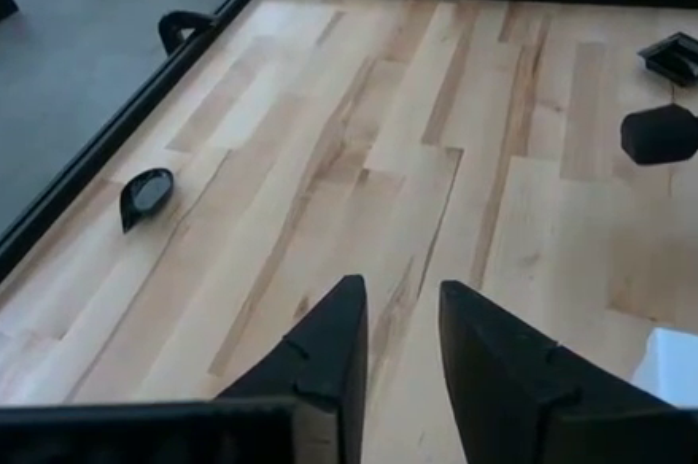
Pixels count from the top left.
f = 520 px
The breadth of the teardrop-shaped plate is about 6 centimetres.
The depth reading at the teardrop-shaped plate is 49 centimetres.
